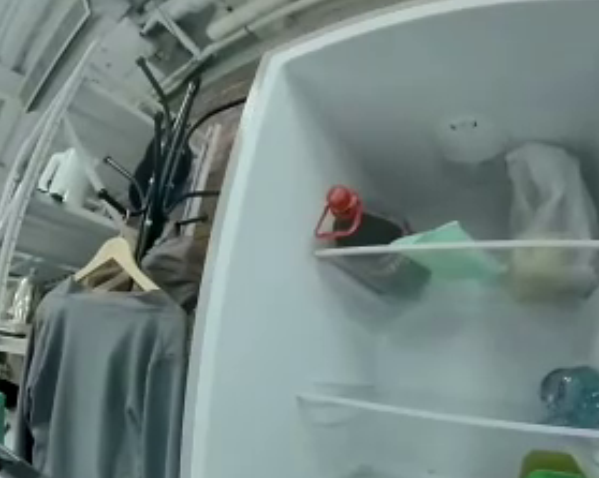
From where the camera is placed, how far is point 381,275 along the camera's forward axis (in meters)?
0.530

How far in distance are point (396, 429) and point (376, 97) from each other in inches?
22.92

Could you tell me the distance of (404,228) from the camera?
0.468m

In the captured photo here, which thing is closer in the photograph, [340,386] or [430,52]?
[430,52]

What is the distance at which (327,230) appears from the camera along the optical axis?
1.596 feet

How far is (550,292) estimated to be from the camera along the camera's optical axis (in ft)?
1.435

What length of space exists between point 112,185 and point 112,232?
478 mm

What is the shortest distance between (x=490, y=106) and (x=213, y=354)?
46.5 centimetres

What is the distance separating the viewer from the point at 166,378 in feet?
1.687

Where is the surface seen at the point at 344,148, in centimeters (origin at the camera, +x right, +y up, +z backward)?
(7.1, 15.0, -55.6)

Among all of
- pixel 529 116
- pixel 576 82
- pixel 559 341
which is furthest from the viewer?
pixel 559 341

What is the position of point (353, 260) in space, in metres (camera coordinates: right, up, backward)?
(0.077, -0.029, -0.472)

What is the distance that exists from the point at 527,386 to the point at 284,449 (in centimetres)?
43.9

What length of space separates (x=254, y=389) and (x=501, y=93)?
48.3cm

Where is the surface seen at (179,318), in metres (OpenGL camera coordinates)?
(-0.220, -0.134, -0.577)

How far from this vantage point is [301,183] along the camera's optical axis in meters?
0.460

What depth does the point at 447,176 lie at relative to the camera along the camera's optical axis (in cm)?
56.1

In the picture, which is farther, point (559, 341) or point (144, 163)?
point (144, 163)

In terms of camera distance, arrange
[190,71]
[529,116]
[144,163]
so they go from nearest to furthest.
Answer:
1. [529,116]
2. [144,163]
3. [190,71]

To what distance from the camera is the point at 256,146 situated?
403 millimetres

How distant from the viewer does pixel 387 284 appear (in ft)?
1.882

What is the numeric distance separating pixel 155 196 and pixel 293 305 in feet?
1.678

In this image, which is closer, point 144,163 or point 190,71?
point 144,163
